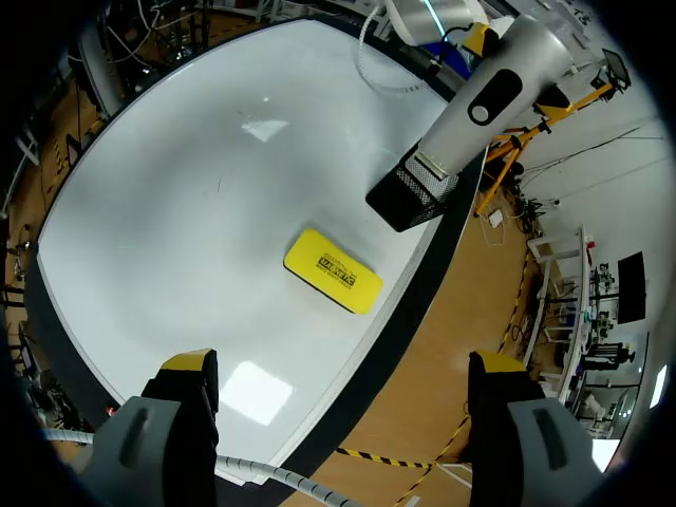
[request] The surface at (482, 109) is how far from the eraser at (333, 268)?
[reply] 21 cm
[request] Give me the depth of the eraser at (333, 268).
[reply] 24 cm
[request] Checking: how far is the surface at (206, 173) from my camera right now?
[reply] 23 cm
